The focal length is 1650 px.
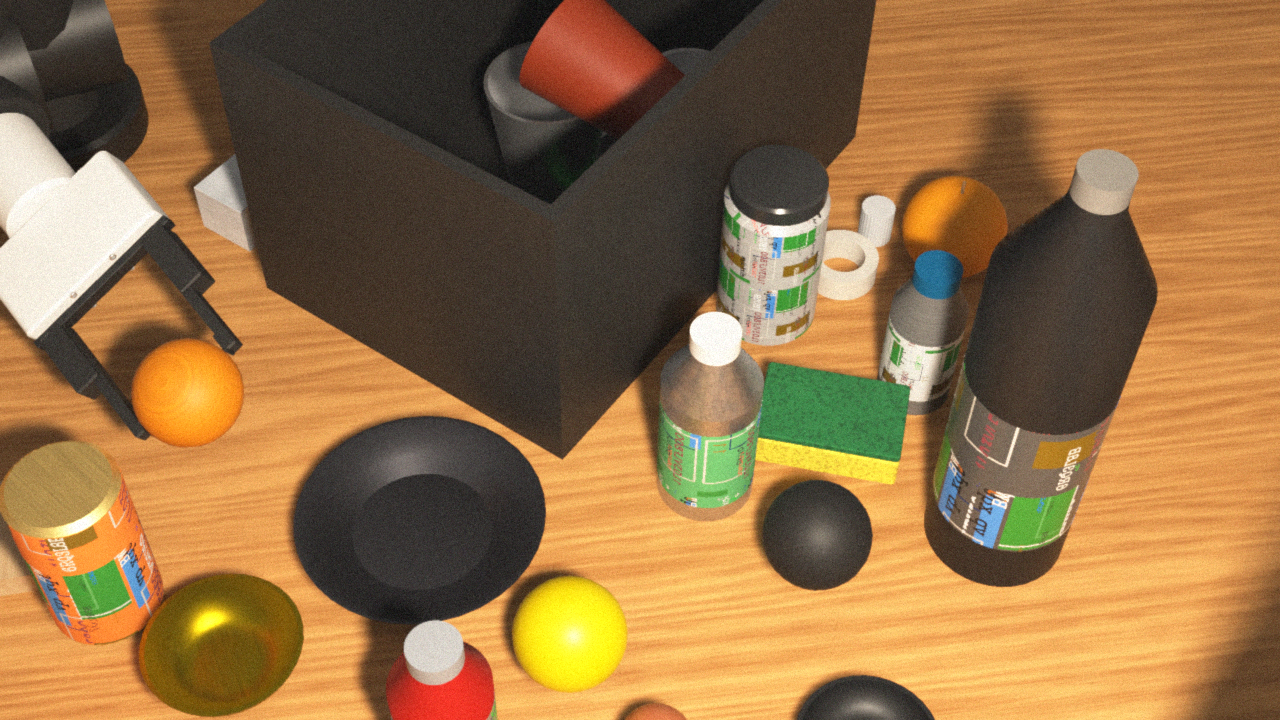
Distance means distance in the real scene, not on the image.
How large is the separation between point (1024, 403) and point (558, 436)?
1.023 ft

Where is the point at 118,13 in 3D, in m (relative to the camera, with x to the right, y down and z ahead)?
(-0.429, -0.285, 1.359)

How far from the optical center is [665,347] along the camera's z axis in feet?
3.73

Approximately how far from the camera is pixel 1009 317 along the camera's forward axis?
85.3 cm

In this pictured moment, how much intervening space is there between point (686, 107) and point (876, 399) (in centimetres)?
23.3

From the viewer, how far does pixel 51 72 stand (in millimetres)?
1164

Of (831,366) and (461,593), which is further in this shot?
(831,366)

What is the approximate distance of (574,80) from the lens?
1.10 m

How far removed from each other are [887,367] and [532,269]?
10.59 inches

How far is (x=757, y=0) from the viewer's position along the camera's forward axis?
4.040 feet

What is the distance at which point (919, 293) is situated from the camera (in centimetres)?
103.3

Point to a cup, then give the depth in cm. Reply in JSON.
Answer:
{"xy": [597, 66], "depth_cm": 109.0}

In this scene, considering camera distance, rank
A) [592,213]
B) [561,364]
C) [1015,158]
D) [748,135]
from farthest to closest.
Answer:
[1015,158] > [748,135] > [561,364] > [592,213]

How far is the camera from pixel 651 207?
3.309ft

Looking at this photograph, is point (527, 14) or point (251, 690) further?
point (527, 14)

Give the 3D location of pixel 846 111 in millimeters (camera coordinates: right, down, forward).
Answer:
(154, -185, 1232)

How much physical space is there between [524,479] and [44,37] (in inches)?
18.23

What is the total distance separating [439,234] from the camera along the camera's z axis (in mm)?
984
